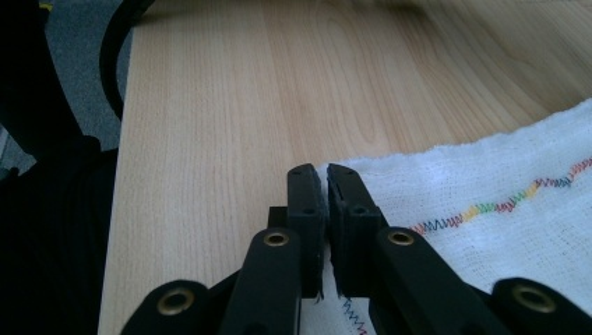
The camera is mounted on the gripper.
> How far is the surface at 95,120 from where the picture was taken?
Close to 89.9 cm.
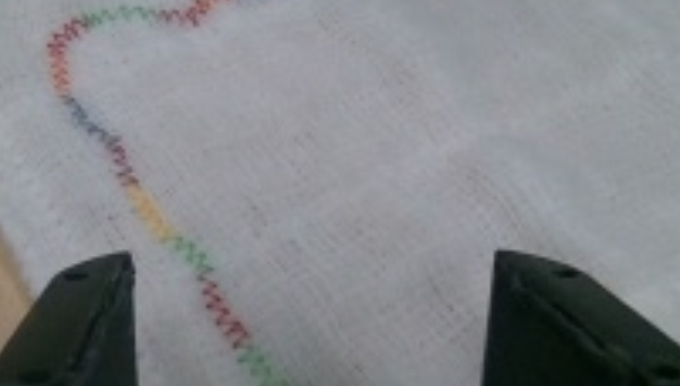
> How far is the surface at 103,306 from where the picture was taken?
Close to 8.1 cm.
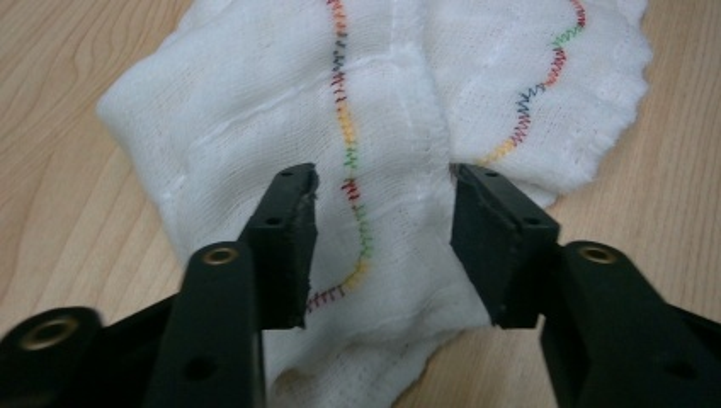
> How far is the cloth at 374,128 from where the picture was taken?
Close to 10.8 cm.
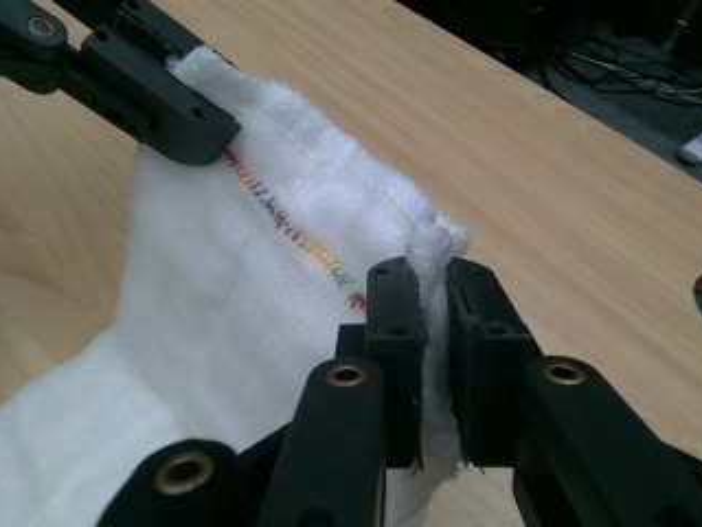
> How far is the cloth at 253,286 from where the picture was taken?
Close to 12.6 cm.
